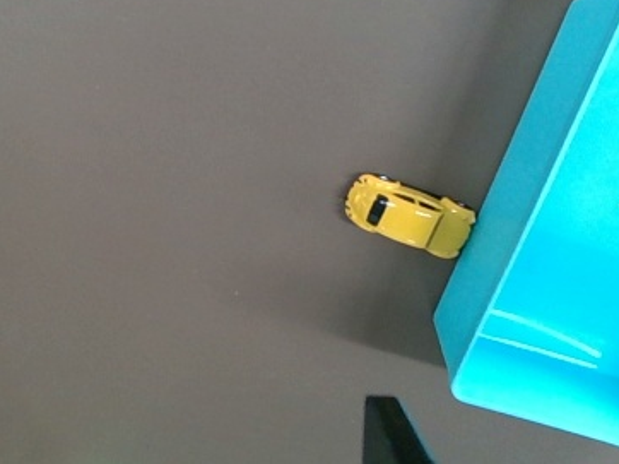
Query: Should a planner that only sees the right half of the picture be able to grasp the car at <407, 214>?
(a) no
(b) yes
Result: (b)
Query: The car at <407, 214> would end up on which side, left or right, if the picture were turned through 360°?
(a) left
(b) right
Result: (b)
